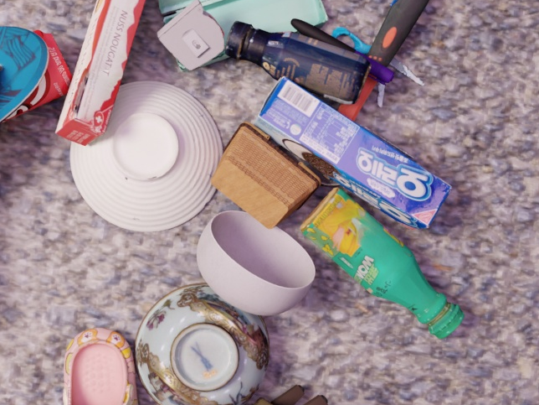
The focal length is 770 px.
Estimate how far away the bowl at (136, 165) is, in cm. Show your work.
Edges: (69, 154), (222, 154)
True size ≈ 17.2 cm
Apparent size = 222 − 69 = 153 px
Distance from the camera = focal length × true size ÷ apparent size = 770 × 17.2 ÷ 153 = 86.6 cm
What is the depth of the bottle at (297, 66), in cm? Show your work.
Edges: (227, 34), (363, 83)
True size ≈ 16.0 cm
Apparent size = √((363 − 227)² + (83 − 34)²) = 145 px
Distance from the camera = focal length × true size ÷ apparent size = 770 × 16.0 ÷ 145 = 85.0 cm
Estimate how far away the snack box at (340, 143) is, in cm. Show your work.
Edges: (265, 101), (437, 211)
True size ≈ 22.8 cm
Apparent size = √((437 − 265)² + (211 − 101)²) = 204 px
Distance from the camera = focal length × true size ÷ apparent size = 770 × 22.8 ÷ 204 = 86.1 cm
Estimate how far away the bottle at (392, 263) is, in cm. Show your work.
Edges: (316, 207), (456, 329)
True size ≈ 21.3 cm
Apparent size = √((456 − 316)² + (329 − 207)²) = 186 px
Distance from the camera = focal length × true size ÷ apparent size = 770 × 21.3 ÷ 186 = 88.2 cm
